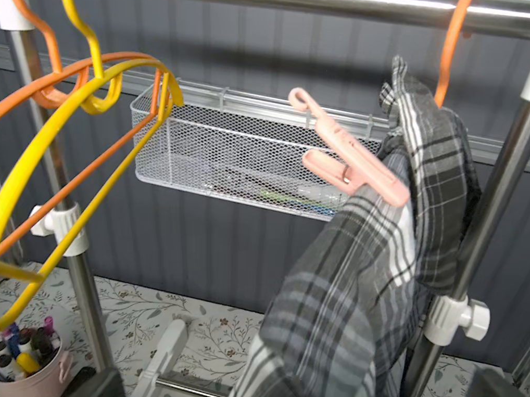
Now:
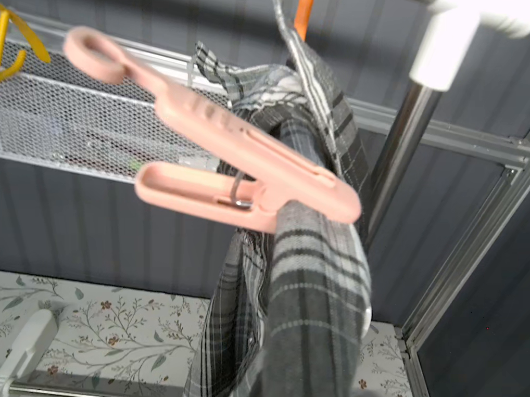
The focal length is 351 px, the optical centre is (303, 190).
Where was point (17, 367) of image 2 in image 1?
[161, 364]
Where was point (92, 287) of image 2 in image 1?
[213, 306]
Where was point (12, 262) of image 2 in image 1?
[153, 280]
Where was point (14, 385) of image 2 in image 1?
[159, 379]
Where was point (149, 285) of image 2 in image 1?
[258, 307]
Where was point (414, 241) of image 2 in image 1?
[521, 274]
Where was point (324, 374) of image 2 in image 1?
moved
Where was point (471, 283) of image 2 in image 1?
out of view
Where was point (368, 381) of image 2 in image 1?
out of view
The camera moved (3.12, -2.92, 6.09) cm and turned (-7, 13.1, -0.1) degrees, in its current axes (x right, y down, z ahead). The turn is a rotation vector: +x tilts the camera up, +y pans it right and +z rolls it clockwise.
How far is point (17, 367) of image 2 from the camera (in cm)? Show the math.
In image 1: (161, 364)
Lens distortion: small, but non-square pixels can throw off triangulation
Depth ≈ 51.4 cm
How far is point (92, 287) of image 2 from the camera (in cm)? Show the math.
In image 1: (213, 306)
Lens distortion: small, but non-square pixels can throw off triangulation
Depth ≈ 68.3 cm
